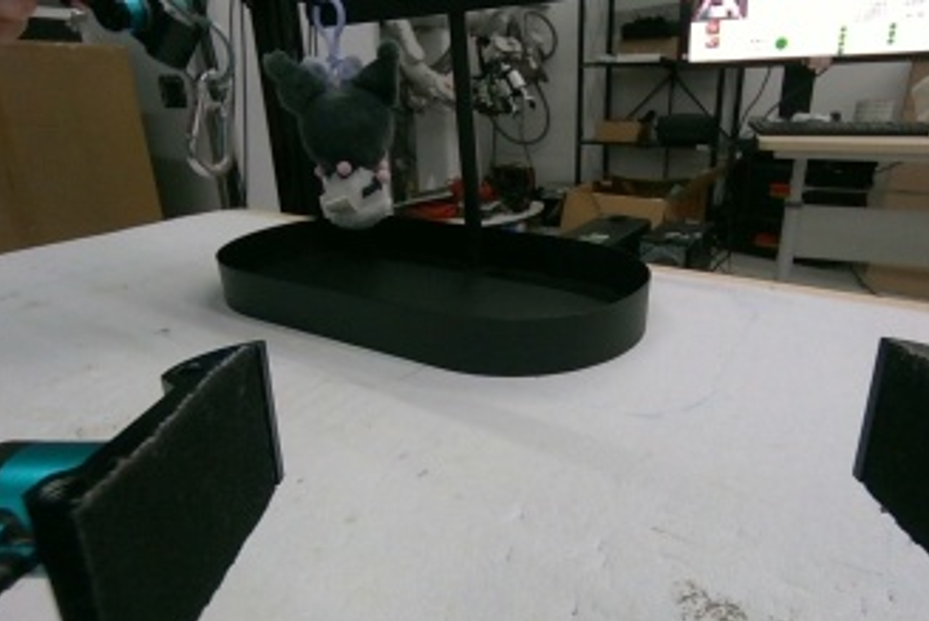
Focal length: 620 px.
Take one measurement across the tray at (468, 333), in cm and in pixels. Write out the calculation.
Physical size: about 25.4 cm
Edge pixels: (220, 270), (645, 320)
Apparent size = sqrt((645 - 220)^2 + (320 - 270)^2) = 428 px
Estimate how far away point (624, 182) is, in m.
2.666
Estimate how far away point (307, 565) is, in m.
0.186
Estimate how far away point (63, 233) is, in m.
1.430
